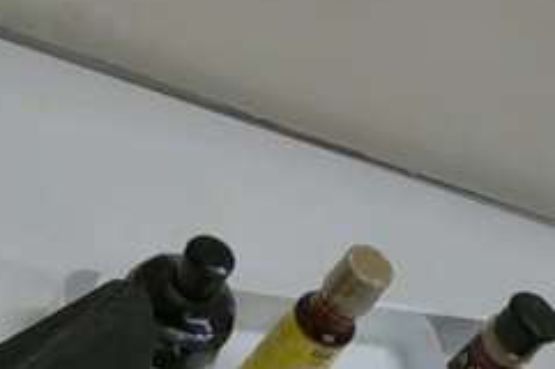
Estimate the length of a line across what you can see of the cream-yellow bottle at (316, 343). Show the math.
Physical size ≈ 3.6 cm
Edges: (283, 316), (335, 358)
Apparent size = √((335 - 283)² + (358 - 316)²) = 67 px
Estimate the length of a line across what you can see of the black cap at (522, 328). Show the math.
Physical size ≈ 3.9 cm
Edges: (505, 346), (546, 305)
Apparent size = √((546 - 505)² + (346 - 305)²) = 58 px
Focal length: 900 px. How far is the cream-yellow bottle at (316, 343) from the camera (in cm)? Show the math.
Distance = focal length × physical size / apparent size = 900 × 3.6 / 67 = 48.4 cm
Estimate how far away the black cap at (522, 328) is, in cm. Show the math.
Distance = focal length × physical size / apparent size = 900 × 3.9 / 58 = 60.5 cm
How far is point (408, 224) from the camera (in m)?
0.78
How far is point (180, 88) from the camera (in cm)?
74.7
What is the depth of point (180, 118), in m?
0.71
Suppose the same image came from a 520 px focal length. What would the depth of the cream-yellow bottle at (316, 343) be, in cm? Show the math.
Distance = focal length × physical size / apparent size = 520 × 3.6 / 67 = 27.9 cm
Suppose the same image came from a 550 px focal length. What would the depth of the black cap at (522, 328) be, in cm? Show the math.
Distance = focal length × physical size / apparent size = 550 × 3.9 / 58 = 37.0 cm
